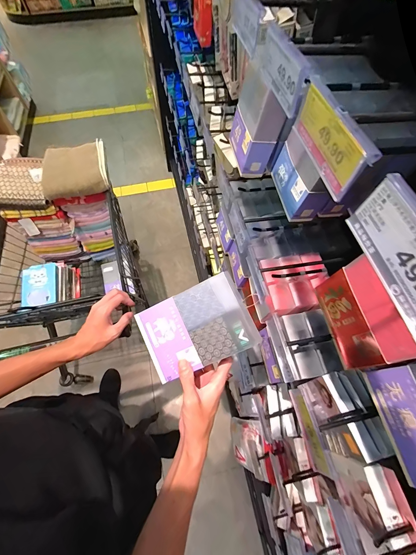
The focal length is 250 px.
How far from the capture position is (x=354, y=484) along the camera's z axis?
16.93 inches

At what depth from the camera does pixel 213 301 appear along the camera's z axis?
0.363 meters

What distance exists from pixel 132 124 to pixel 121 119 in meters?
0.150

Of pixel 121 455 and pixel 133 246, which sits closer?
pixel 121 455

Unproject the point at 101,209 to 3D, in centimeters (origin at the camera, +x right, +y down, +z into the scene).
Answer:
(-40.4, -25.7, 92.1)

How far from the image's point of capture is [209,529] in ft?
3.781

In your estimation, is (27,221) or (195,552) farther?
(195,552)

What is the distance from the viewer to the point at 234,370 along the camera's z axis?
1132mm

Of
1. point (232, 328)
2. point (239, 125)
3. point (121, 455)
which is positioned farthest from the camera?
point (239, 125)

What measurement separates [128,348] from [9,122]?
6.357 ft

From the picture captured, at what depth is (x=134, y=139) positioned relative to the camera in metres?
2.149

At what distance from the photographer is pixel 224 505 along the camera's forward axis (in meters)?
1.170

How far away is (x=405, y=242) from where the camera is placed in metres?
0.158

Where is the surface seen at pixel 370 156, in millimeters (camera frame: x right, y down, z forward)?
(110, -82, 172)

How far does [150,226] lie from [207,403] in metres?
1.578

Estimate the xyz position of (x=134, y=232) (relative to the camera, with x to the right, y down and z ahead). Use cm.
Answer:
(-51.8, -31.9, 172.7)

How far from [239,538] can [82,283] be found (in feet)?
4.269

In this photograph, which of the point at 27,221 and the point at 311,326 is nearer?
the point at 311,326

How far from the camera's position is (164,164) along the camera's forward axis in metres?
2.008

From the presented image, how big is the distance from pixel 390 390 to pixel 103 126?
8.931ft

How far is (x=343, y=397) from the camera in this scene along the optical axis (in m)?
0.423

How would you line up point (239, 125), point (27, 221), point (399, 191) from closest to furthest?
point (399, 191)
point (239, 125)
point (27, 221)

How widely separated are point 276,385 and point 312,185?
0.550 m
